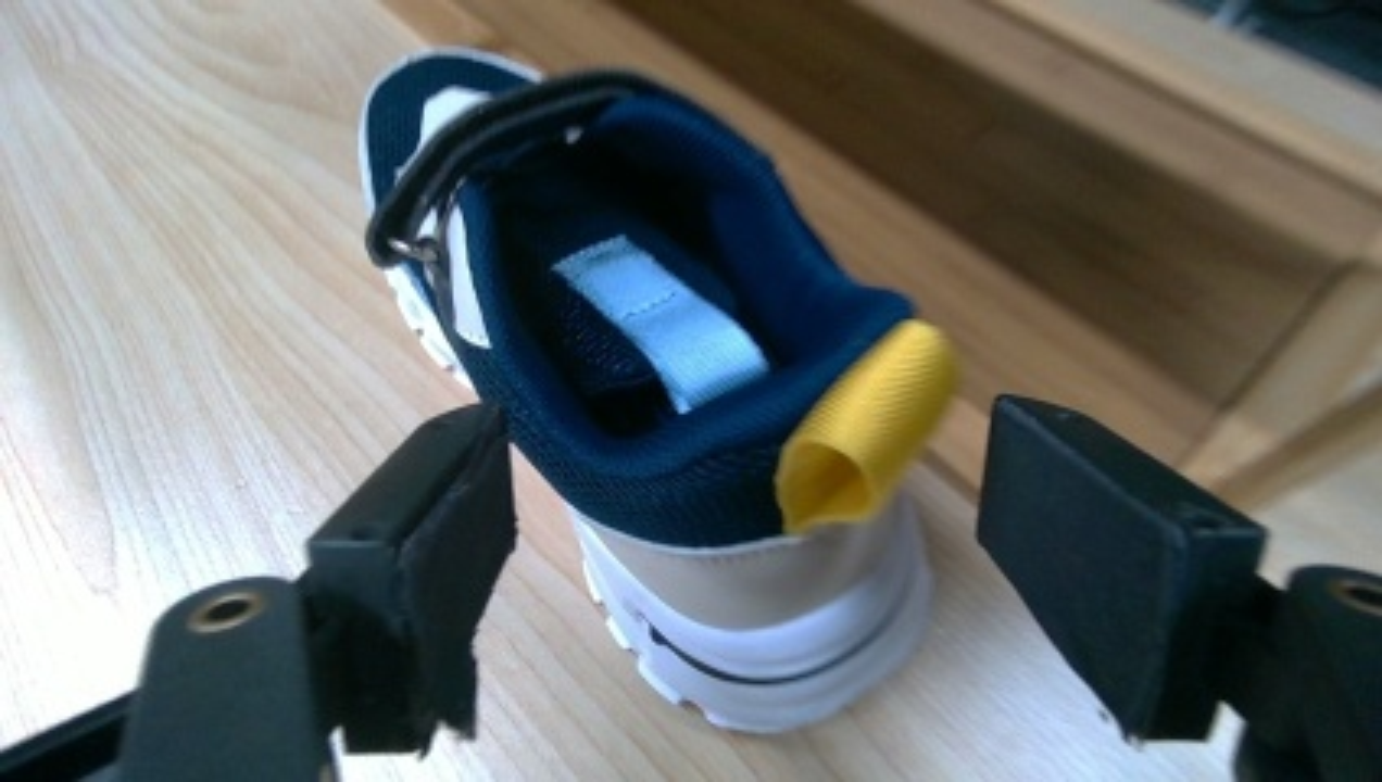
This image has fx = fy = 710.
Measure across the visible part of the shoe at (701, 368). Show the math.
Physical span ≈ 19.7 cm
Edges: (497, 56), (896, 667)
Span in the image = √((896 − 497)² + (667 − 56)²) = 730 px
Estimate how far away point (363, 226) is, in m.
0.252
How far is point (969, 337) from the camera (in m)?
0.225
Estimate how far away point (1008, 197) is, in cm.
25.7
